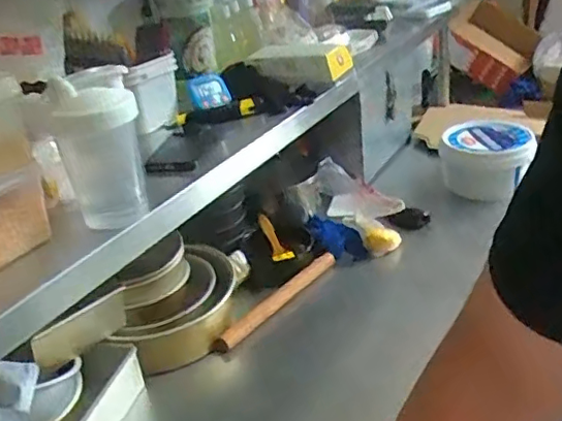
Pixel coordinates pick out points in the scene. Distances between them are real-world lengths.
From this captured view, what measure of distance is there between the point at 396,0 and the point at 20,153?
46.30 inches

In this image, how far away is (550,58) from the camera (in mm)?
1849

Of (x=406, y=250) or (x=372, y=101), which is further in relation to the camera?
(x=372, y=101)

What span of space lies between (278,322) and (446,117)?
1022 mm

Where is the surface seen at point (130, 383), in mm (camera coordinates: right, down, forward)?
(-210, 243, 857)

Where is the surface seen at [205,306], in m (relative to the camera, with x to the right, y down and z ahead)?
(-0.118, 0.150, 0.943)

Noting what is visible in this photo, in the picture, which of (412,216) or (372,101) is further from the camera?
(372,101)

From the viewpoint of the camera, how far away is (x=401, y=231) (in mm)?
1164

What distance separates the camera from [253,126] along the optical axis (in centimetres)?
93.1

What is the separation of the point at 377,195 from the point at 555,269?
88.1 cm

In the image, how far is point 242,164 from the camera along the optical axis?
833 millimetres

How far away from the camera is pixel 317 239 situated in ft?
3.75

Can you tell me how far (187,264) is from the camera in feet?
3.27

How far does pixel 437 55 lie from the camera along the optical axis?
5.644ft

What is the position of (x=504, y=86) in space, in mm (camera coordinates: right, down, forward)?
(710, -395, 1870)

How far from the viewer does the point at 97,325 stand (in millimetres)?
865

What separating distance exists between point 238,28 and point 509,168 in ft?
2.04

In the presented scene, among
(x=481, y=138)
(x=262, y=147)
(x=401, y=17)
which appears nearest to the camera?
(x=262, y=147)

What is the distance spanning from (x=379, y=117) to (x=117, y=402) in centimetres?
85.8

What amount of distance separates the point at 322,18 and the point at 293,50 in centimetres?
37.1

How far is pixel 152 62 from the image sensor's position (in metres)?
0.89

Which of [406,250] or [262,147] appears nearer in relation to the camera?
[262,147]

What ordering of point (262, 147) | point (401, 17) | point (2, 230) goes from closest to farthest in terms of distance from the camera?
1. point (2, 230)
2. point (262, 147)
3. point (401, 17)
